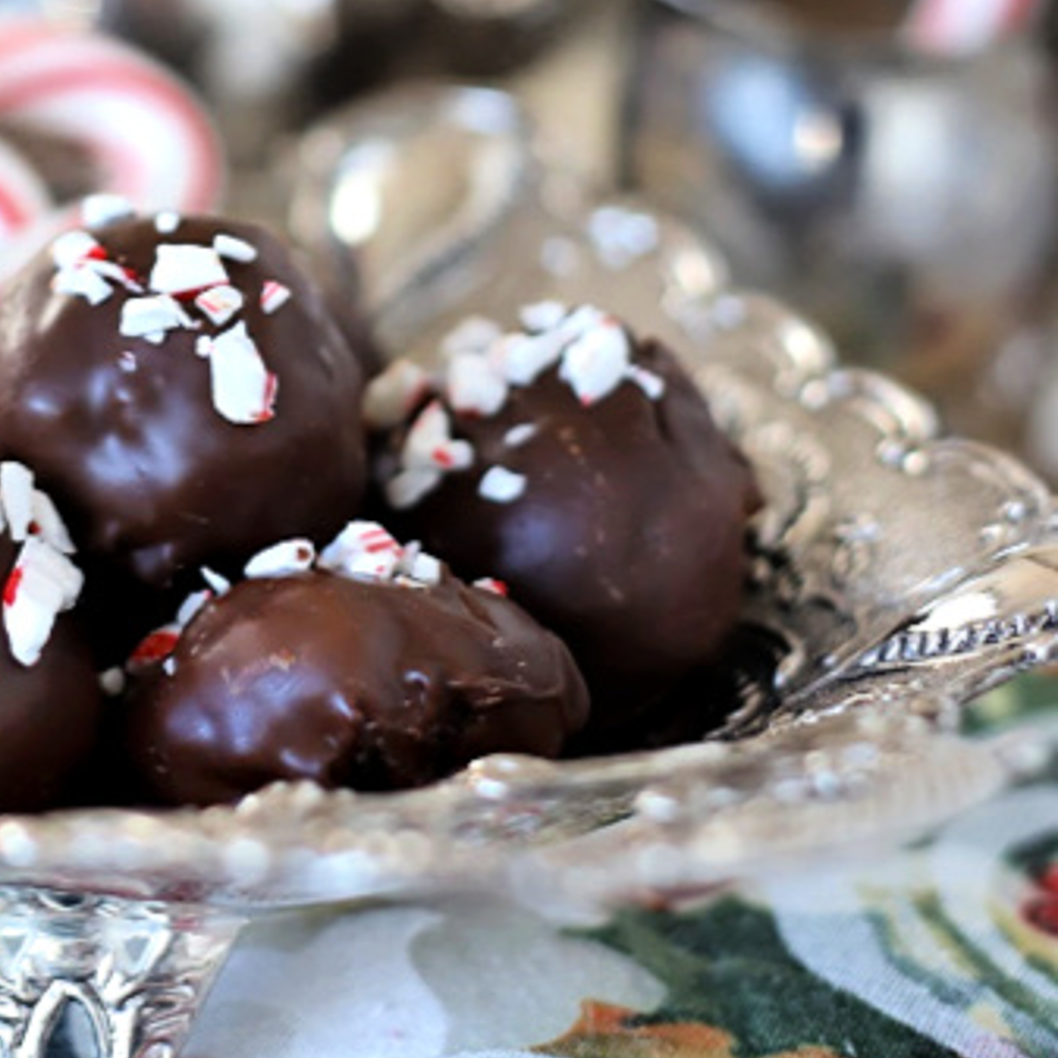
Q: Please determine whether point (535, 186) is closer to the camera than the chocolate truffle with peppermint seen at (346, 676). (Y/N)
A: N
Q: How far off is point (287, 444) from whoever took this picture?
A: about 33.6 cm
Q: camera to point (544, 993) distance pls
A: about 36.0 cm
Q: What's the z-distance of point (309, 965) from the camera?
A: about 36.1 cm
